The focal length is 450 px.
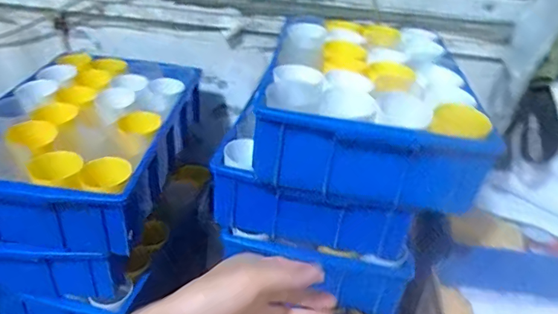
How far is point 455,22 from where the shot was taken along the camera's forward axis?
851 millimetres

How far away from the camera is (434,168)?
1.676 feet

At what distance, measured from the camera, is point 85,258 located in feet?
1.948

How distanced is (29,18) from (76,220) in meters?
0.661

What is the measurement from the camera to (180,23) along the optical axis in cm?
93.5

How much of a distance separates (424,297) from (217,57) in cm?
76.4

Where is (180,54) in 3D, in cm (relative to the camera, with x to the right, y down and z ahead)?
(-21.1, -21.8, 95.6)

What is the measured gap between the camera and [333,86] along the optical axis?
551 millimetres

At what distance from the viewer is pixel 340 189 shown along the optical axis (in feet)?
1.757

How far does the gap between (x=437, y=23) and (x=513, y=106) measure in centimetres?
24.8

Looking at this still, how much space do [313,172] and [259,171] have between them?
7.1cm

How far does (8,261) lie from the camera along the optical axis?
60.7cm

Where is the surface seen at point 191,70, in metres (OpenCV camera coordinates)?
(-0.162, -0.160, 0.827)

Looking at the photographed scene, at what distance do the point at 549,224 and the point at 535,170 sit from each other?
0.104m

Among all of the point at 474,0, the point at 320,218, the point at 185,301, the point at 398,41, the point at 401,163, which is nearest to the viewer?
the point at 185,301

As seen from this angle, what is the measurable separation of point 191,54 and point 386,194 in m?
0.575

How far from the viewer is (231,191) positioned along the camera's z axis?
585 millimetres

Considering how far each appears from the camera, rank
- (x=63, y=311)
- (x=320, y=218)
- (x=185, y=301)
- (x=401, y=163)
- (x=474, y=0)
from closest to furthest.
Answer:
(x=185, y=301) < (x=401, y=163) < (x=320, y=218) < (x=63, y=311) < (x=474, y=0)

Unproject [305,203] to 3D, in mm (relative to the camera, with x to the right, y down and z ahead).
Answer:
(34, 58, 562)

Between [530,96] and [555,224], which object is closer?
[530,96]

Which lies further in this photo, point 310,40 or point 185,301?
point 310,40

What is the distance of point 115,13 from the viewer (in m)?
0.920
